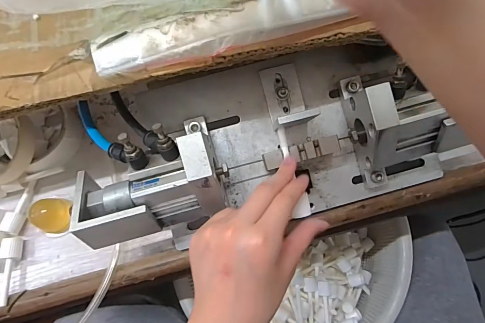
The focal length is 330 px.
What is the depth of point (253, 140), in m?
0.244
